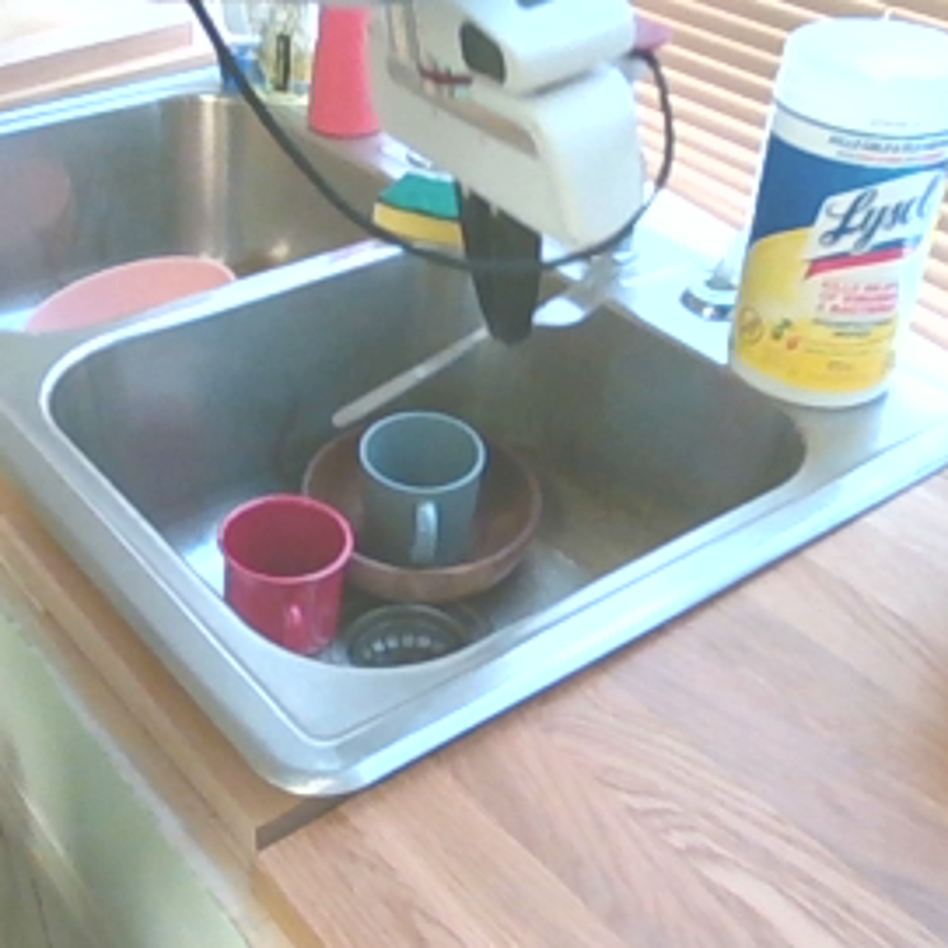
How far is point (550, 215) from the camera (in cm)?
63.3
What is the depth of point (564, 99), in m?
0.594
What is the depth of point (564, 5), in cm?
59.5
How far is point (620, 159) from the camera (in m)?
0.609
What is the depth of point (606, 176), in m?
0.610
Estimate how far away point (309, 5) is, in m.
0.553
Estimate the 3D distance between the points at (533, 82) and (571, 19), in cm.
3.5
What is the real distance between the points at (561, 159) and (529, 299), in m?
0.151
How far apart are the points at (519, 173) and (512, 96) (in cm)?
5.7
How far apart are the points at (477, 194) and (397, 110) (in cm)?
7.1
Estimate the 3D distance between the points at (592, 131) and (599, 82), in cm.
2.2
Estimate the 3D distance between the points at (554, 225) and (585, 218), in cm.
2.2
